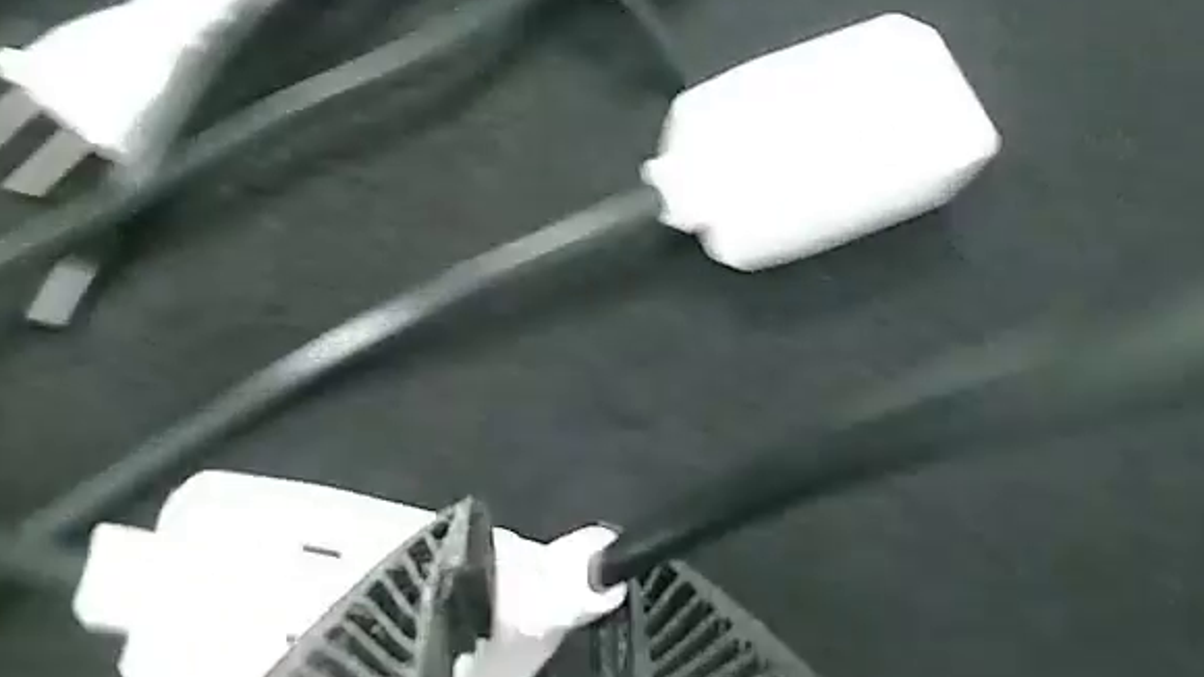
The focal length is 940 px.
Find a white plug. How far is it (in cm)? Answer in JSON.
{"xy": [837, 136], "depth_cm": 15.4}
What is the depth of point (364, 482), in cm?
14.9
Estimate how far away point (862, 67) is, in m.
0.154
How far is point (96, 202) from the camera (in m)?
0.155
